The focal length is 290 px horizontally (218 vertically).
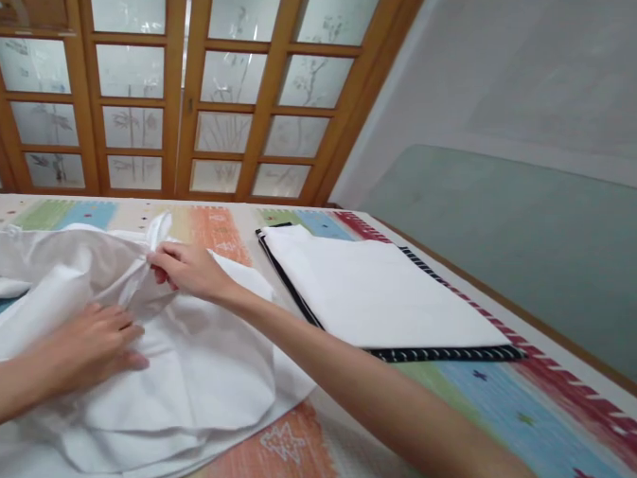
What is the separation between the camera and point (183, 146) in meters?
1.89

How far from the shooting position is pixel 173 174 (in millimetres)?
2035

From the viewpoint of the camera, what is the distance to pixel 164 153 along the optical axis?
6.234ft

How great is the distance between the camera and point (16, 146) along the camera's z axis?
53.86 inches

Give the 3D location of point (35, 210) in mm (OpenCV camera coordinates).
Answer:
(-674, -88, 538)

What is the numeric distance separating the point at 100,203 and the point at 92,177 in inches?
60.95

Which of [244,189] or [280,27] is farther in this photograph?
[244,189]

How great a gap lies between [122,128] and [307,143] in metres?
1.30

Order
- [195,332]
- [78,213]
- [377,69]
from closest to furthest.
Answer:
[195,332]
[78,213]
[377,69]

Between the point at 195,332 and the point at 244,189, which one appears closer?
the point at 195,332

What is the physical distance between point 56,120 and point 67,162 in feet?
1.30

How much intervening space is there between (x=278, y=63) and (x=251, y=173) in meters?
0.92

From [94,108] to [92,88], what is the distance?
0.493 ft

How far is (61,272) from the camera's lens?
0.24 m

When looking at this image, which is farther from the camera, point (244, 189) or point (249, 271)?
point (244, 189)

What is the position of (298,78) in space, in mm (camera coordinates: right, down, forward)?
(-89, -1317, 1886)

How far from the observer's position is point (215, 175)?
218.2 centimetres

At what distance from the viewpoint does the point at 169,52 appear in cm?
146.3

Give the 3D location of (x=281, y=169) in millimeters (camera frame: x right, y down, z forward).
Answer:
(-243, -701, 2338)

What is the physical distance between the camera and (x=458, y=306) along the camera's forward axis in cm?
61.3

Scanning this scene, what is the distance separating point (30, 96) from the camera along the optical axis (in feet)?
3.97

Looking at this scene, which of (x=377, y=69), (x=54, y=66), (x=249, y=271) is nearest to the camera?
(x=249, y=271)

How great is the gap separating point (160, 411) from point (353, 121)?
238.6 centimetres
